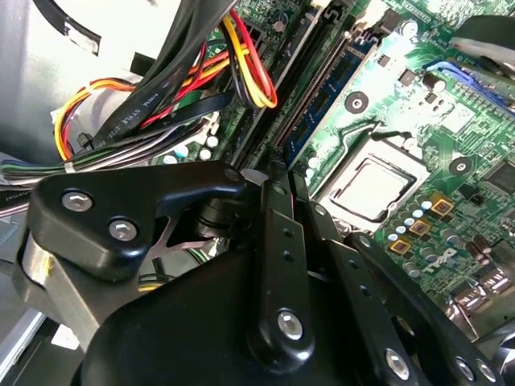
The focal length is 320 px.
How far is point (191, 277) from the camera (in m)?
0.073
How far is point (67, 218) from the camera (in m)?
0.066
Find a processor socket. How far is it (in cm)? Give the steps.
Location: (374, 180)
Endpoints: (342, 219), (402, 149)
Size in the image = √((402 − 342)² + (219 − 149)²) = 92 px
Physical size ≈ 5.4 cm
Distance = focal length × physical size / size in the image = 320 × 5.4 / 92 = 18.8 cm
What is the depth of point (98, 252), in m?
0.065
